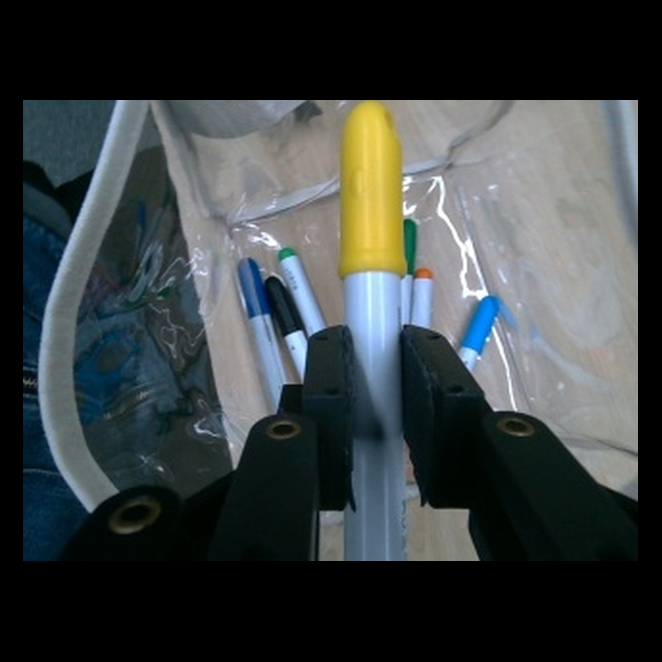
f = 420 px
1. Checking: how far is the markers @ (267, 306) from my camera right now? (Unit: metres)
Somewhere near 0.312 metres.
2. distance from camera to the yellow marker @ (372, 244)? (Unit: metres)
Roughly 0.108 metres.
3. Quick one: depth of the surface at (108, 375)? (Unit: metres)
Its depth is about 0.333 metres.
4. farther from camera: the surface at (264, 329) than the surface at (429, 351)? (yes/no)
yes
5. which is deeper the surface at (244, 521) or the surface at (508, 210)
The surface at (508, 210) is further.
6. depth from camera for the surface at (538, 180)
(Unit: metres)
Somewhere near 0.348 metres.
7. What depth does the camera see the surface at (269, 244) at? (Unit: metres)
Maybe 0.332 metres.
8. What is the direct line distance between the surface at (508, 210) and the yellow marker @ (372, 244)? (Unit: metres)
About 0.283 metres, straight-line.
